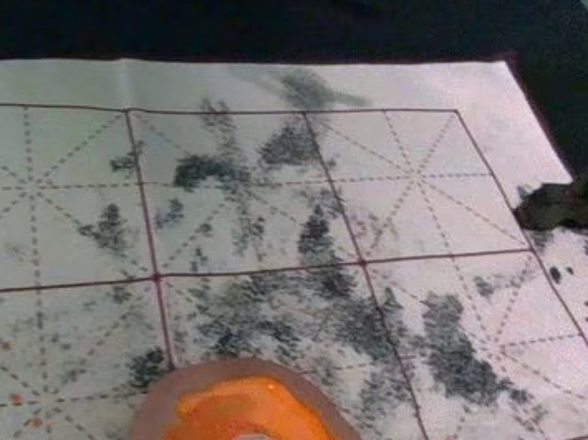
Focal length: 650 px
[request] how far apart the spot at pixel (x=373, y=250) and the spot at pixel (x=401, y=222)
I need it in centimetres.
[reply] roughly 3 cm
[request] how far apart the spot at pixel (x=237, y=373) and the spot at pixel (x=335, y=425)
I need it in centimetres.
[reply] roughly 4 cm
[request] how far apart the spot at pixel (x=144, y=323) and the spot at pixel (x=298, y=320)
I need it in centimetres.
[reply] roughly 7 cm
[request] Estimate depth: the spot at pixel (x=550, y=429). I need it in centimetres.
[reply] roughly 28 cm
